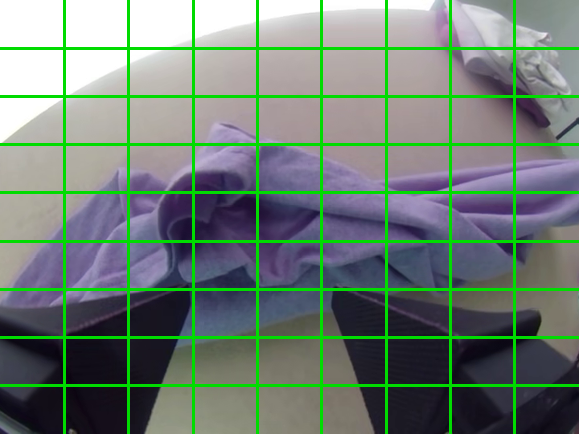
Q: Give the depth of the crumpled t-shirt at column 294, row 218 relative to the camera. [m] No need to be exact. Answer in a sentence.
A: From the viewpoint of this photo, the crumpled t-shirt at column 294, row 218 is 0.16 metres away.
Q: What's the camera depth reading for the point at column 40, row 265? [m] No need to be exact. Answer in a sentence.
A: From the viewpoint of this photo, the point at column 40, row 265 is 0.16 metres away.
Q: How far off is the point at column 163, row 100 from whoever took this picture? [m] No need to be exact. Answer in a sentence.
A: The point at column 163, row 100 lies at roughly 0.24 metres from the camera.
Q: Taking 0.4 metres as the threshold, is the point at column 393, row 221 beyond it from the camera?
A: No.
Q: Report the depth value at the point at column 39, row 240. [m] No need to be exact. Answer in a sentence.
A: Measured from the camera, the point at column 39, row 240 is 0.17 metres away.
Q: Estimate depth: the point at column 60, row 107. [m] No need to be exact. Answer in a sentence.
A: The distance between the lens and the point at column 60, row 107 is 0.22 metres.
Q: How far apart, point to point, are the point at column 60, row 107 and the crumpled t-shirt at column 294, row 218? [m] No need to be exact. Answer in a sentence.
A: The 3D distance between the point at column 60, row 107 and the crumpled t-shirt at column 294, row 218 comes to 0.29 metres.
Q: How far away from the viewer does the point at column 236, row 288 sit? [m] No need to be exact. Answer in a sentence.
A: The point at column 236, row 288 appears at a camera distance of 0.16 metres.
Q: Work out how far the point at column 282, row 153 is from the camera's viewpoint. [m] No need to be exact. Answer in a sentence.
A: Seen from the camera, the point at column 282, row 153 lies at a depth of 0.16 metres.
